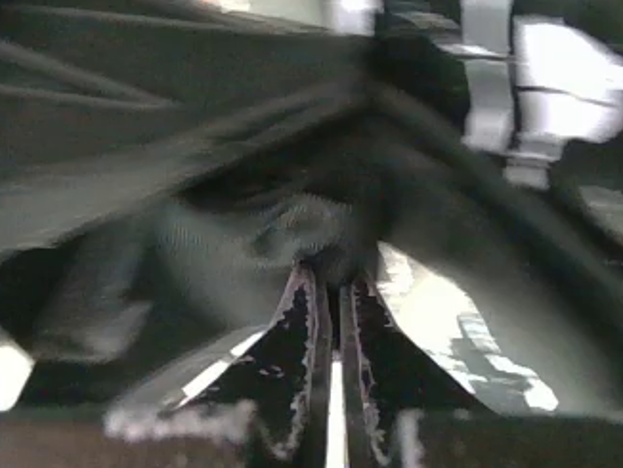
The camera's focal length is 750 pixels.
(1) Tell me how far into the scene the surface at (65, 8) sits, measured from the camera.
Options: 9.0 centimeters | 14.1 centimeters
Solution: 14.1 centimeters
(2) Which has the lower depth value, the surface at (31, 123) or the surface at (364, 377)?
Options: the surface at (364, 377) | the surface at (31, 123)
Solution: the surface at (364, 377)
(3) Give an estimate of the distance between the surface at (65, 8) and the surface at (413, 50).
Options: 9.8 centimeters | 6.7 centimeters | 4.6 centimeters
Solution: 6.7 centimeters
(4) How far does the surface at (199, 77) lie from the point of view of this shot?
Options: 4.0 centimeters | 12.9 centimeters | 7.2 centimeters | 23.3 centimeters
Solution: 12.9 centimeters
